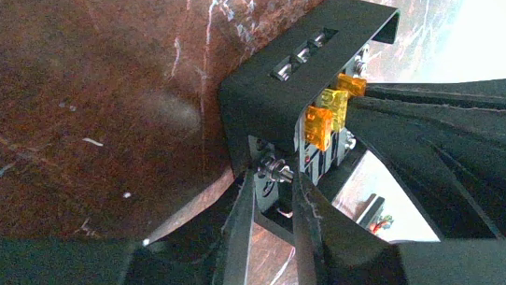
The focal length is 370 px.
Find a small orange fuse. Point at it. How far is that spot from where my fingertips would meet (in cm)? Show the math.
Where the fingertips would meet: at (258, 175), depth ≈ 15.0 cm
Small orange fuse: at (319, 118), depth ≈ 13.1 cm
Ahead = object depth − fingertip depth = 13.1 − 15.0 = -1.9 cm
Right of the fingertips ≈ 2.3 cm
Down from the fingertips ≈ -2.2 cm
Distance = √(ahead² + right² + down²) = √((-1.9)² + 2.3² + (-2.2)²) = 3.7 cm
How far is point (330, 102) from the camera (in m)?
0.140
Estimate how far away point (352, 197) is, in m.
0.394
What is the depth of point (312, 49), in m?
0.138
